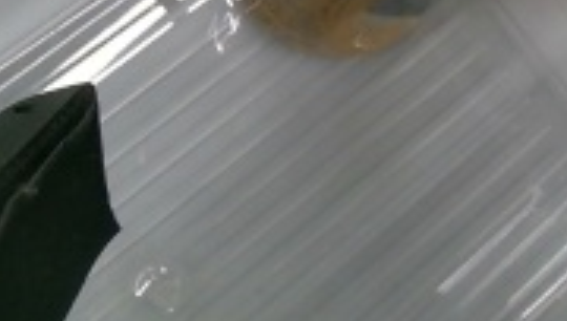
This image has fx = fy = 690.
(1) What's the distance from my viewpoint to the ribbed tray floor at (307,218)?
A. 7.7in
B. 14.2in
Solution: A
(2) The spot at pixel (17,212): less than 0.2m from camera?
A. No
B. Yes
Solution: B
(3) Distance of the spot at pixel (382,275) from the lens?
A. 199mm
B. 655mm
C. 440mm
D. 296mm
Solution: A
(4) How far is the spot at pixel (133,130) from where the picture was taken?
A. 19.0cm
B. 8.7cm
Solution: A
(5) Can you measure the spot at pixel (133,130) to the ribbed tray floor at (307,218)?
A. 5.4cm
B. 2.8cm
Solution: A
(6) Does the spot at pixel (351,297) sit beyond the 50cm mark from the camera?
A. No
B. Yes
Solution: A
